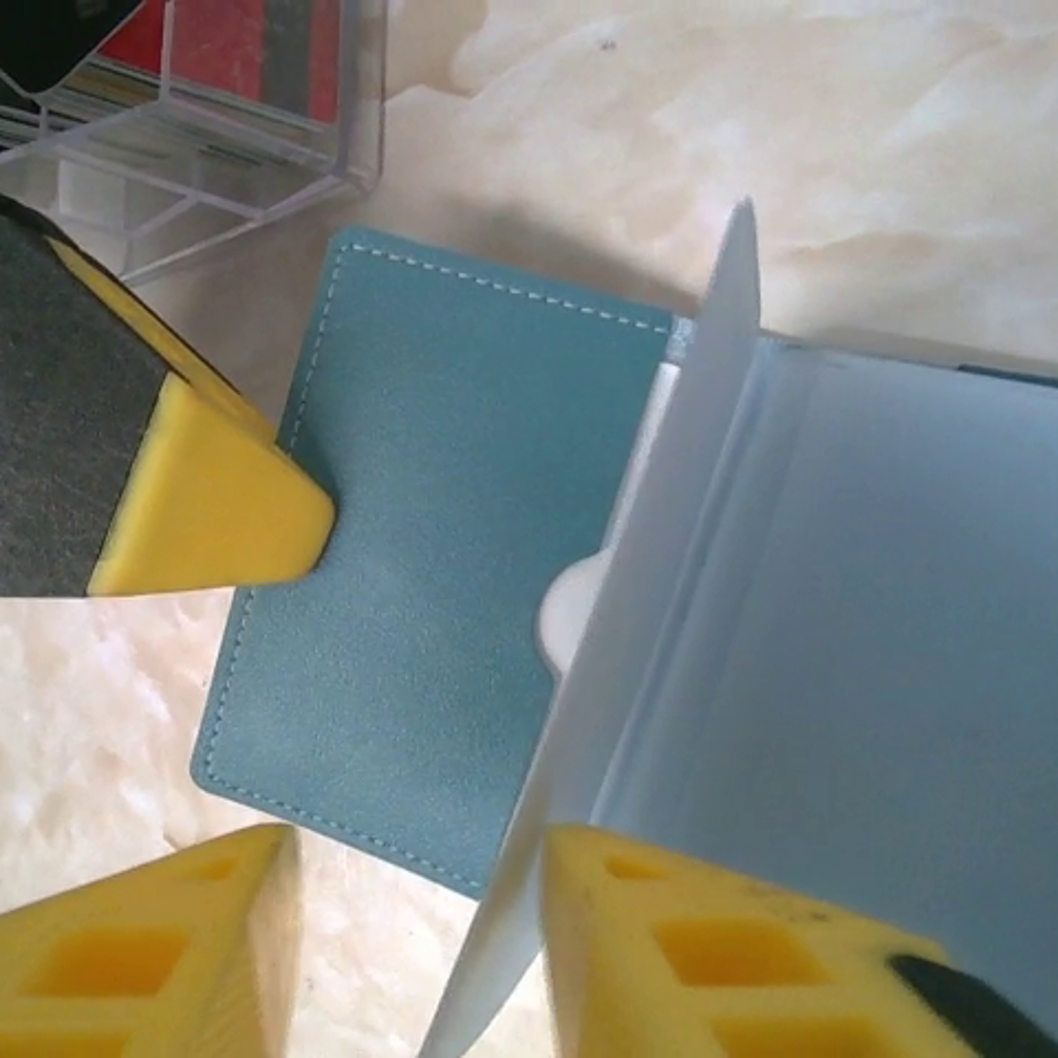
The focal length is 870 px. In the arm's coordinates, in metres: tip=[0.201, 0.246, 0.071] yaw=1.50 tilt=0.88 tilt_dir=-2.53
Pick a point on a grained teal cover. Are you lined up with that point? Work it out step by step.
Grained teal cover: pixel (468, 397)
Going straight down, the gripper lands at: (628, 814)
Offset right in the image ≈ -0.017 m
Offset up in the image ≈ 0.067 m
Image right, in the arm's axes = (cos(yaw), sin(yaw)) = (cos(1.50), sin(1.50)) = (0.071, 0.997)
Image up, in the arm's axes = (-sin(yaw), cos(yaw)) = (-0.997, 0.071)
Move = offset right × image right + offset up × image up = -0.017 × (0.071, 0.997) + 0.067 × (-0.997, 0.071) = (-0.068, -0.012) m
New position = tip + move = (0.201, 0.246) + (-0.068, -0.012) = (0.133, 0.234) m
Distance to move = √((-0.068)² + (-0.012)²) = 0.069 m
Lined up (within 0.02 m)? 0.069 ≥ 0.02, so no
